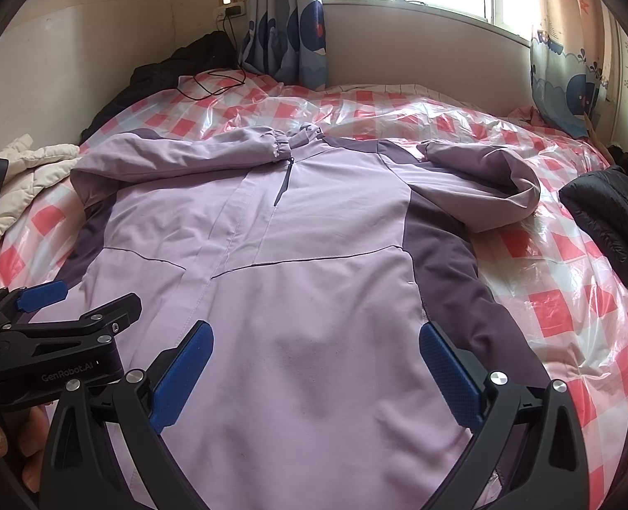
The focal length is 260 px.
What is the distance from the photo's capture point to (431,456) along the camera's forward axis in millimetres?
109

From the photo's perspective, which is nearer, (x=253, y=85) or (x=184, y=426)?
(x=184, y=426)

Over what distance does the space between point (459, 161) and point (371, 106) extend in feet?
1.316

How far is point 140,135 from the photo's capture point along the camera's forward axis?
344 mm

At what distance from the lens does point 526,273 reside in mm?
226

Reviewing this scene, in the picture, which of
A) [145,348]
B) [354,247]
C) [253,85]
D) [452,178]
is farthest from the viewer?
[253,85]

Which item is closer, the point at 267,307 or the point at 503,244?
the point at 267,307

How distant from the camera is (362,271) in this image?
0.689 feet

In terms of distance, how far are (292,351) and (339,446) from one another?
0.071m

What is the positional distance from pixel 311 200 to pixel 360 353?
196 millimetres

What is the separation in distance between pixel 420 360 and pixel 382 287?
0.217 feet

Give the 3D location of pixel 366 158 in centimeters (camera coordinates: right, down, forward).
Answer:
(8.6, -15.8, 39.0)

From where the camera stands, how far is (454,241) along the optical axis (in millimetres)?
244

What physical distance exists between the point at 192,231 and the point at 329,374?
0.211 m

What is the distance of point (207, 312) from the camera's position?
18.8cm

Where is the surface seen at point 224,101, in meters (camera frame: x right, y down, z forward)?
(-0.262, -0.450, 0.618)

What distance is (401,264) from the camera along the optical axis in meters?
0.212

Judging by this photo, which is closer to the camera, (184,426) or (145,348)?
(184,426)

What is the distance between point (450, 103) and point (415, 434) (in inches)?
37.70

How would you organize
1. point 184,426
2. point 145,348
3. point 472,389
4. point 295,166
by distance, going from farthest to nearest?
point 295,166 > point 145,348 > point 184,426 > point 472,389

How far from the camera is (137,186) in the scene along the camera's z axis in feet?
1.051

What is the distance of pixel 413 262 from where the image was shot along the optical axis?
21.7 centimetres

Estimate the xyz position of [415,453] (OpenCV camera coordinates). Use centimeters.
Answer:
(6.2, 12.2, 11.1)
